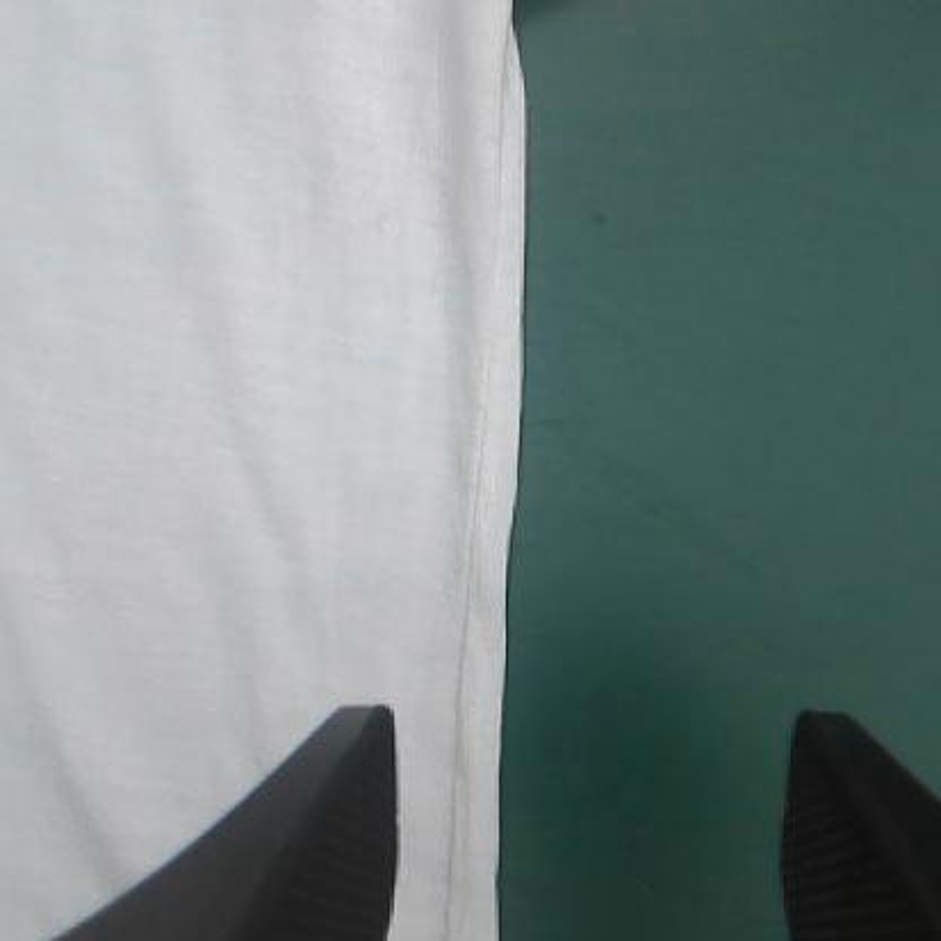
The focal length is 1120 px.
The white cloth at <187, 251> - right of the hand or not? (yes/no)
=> no
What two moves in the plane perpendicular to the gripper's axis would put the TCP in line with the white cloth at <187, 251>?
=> 0.101 m to the left / 0.029 m up
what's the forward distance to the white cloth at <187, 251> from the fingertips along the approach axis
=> 0.187 m
